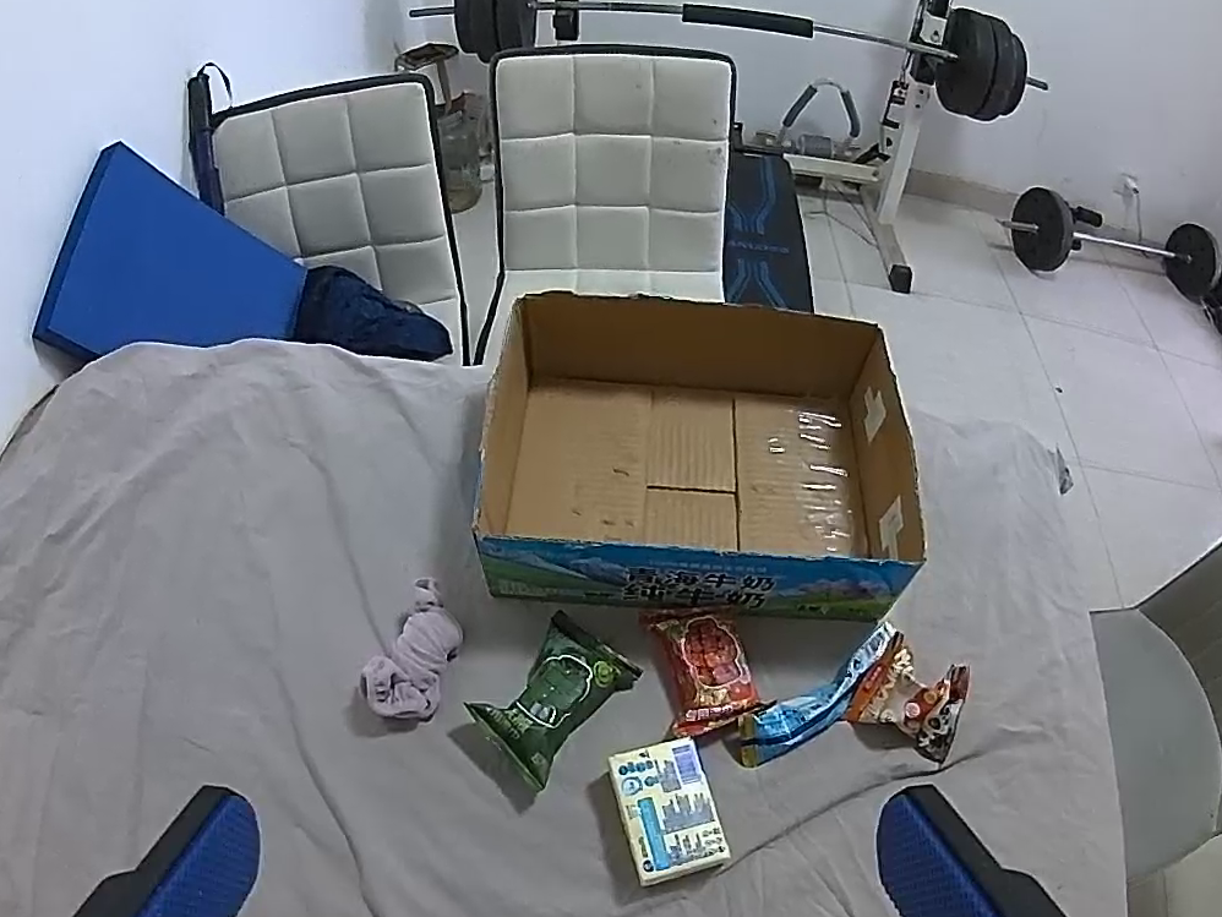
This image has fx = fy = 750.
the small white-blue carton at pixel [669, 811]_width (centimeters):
6
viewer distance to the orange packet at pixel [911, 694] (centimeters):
52
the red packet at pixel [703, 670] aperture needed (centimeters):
6
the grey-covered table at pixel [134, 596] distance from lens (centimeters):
62
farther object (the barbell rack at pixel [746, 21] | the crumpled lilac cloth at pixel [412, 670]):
barbell rack
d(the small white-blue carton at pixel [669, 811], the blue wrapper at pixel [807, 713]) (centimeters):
14
